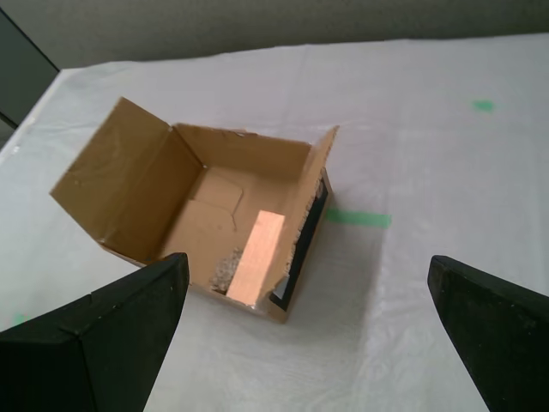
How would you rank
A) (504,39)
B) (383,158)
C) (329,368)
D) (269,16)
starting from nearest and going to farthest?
(329,368)
(383,158)
(504,39)
(269,16)

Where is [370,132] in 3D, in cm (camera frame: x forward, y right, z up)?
(52.0, 14.0, 11.8)

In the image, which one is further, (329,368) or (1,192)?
(1,192)

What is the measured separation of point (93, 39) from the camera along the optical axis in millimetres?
930

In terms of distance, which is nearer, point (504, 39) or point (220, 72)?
point (504, 39)

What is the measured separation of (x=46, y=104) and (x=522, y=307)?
101.9 centimetres

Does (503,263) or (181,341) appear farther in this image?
(181,341)

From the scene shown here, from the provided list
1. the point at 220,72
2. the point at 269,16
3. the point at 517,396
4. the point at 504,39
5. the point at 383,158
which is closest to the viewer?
the point at 517,396

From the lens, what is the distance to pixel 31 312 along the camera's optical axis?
1.721 feet

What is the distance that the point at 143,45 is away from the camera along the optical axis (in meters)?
0.901

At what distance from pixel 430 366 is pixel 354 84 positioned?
446mm

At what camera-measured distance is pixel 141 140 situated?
0.451 m

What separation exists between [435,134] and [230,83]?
39.9 cm

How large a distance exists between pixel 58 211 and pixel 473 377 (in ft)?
2.335

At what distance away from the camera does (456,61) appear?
1.787ft

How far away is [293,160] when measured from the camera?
44.3cm

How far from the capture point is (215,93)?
662mm

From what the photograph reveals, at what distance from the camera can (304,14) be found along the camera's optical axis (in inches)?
28.16

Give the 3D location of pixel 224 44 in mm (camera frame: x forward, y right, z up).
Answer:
(832, -142, 412)

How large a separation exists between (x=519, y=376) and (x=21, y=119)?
2392mm

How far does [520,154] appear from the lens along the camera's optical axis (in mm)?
442

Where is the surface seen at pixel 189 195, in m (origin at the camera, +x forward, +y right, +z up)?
(0.548, -0.151, 0.021)

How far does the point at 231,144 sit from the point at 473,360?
1.390ft
